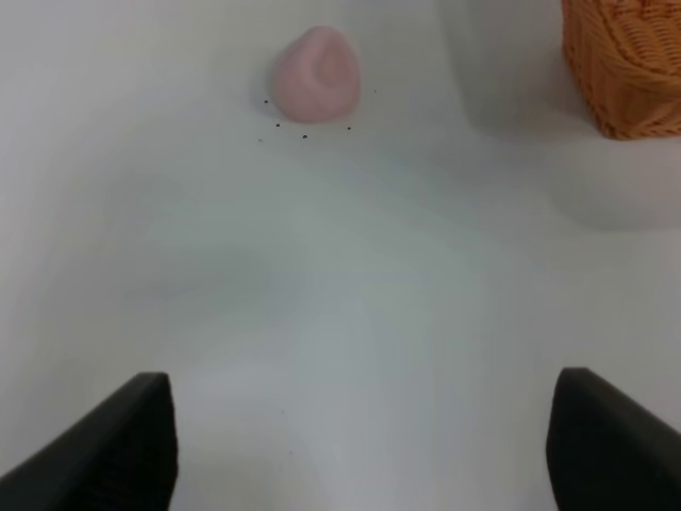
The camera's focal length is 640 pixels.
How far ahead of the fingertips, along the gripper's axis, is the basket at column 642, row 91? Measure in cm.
Around 31.7 centimetres
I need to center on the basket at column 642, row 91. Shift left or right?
Right
